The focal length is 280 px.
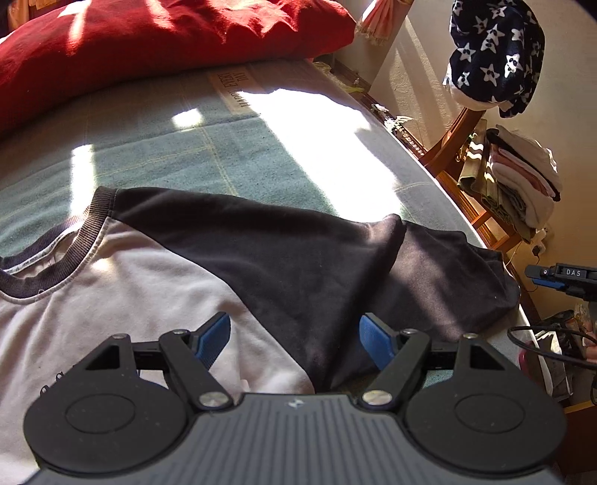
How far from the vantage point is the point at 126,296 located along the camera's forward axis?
0.631ft

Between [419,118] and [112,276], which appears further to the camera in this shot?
[419,118]

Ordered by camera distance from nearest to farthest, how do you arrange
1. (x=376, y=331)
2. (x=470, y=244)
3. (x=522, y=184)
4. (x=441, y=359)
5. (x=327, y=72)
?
(x=441, y=359) < (x=376, y=331) < (x=470, y=244) < (x=522, y=184) < (x=327, y=72)

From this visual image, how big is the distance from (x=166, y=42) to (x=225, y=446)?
0.49m

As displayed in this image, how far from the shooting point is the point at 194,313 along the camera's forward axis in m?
0.20

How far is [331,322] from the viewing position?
219 mm

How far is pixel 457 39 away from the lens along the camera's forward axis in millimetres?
504

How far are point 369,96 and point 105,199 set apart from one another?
1696mm

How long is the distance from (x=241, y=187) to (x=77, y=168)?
209 millimetres

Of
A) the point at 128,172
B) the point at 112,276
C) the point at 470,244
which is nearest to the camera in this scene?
the point at 112,276

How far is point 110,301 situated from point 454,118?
4.844ft

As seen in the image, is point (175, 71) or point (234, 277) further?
point (175, 71)

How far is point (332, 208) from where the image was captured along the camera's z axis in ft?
1.00

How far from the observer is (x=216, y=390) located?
63 mm

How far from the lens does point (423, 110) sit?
1.22m

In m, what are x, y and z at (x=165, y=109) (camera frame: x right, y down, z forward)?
(-0.186, -0.203, 0.326)

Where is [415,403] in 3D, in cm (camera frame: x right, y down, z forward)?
(2.9, 3.6, 5.5)

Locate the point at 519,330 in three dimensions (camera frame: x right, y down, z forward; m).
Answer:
(0.351, 0.123, 0.317)

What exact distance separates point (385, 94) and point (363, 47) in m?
0.43

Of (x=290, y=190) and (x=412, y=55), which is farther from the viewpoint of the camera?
(x=412, y=55)

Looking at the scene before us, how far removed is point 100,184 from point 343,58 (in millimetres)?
1971

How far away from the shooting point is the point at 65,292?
17.4cm

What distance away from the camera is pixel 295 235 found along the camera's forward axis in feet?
0.89
